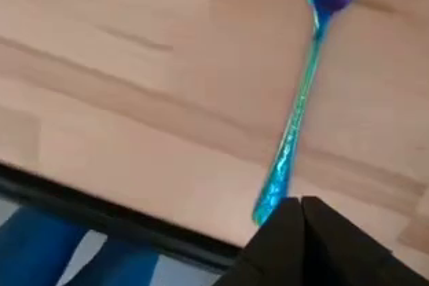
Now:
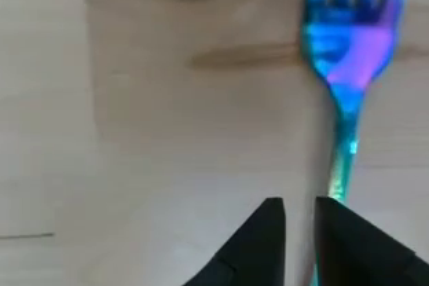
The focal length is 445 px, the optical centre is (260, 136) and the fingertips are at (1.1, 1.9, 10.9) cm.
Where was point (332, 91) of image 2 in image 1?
[313, 11]
